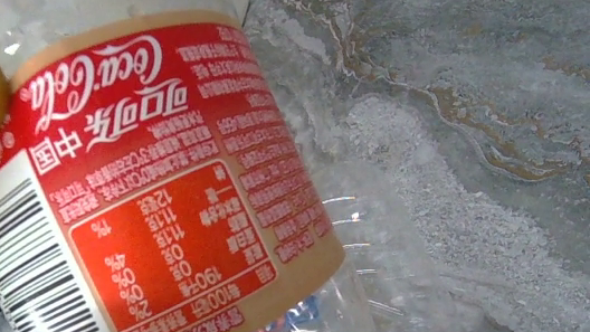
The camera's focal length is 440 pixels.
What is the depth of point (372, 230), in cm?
26.7
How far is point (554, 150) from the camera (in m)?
0.206
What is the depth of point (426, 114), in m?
0.256
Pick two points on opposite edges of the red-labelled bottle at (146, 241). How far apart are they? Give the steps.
Real size ≈ 5.3 cm
Endpoints: (1, 308), (304, 170)
Size in the image = √((304 − 1)² + (308 − 170)²) = 333 px
